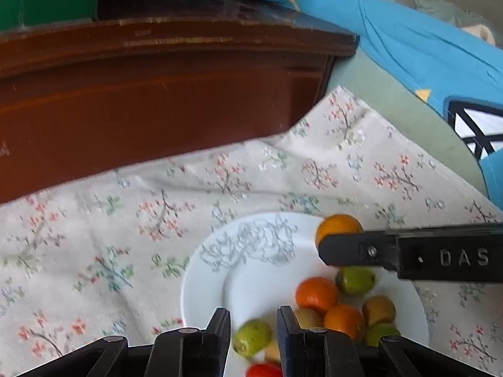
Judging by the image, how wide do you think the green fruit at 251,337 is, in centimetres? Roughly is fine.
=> around 3 centimetres
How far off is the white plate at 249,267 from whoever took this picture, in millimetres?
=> around 284 millimetres
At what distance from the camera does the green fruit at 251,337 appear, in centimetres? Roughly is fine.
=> around 21 centimetres
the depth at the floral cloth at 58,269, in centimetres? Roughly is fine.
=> around 24 centimetres
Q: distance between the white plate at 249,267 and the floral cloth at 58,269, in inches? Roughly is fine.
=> around 6 inches
